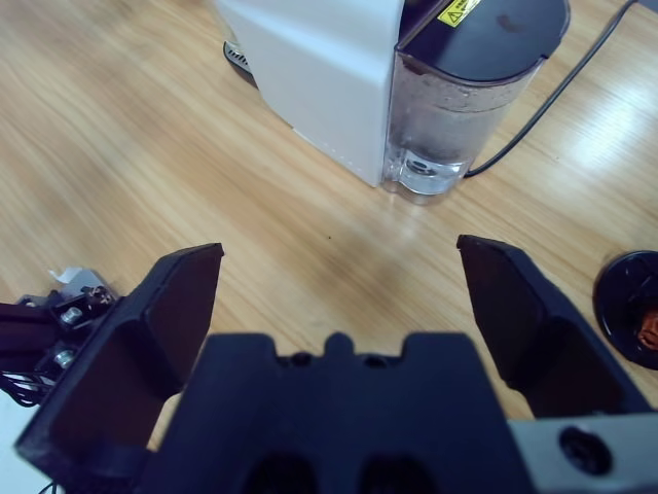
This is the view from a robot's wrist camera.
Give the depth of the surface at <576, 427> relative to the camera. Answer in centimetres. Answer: 4.6 centimetres
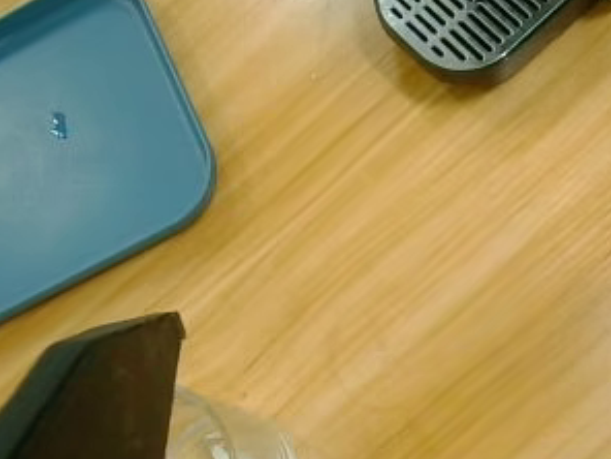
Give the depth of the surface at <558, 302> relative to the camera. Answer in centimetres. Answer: 27.9 centimetres
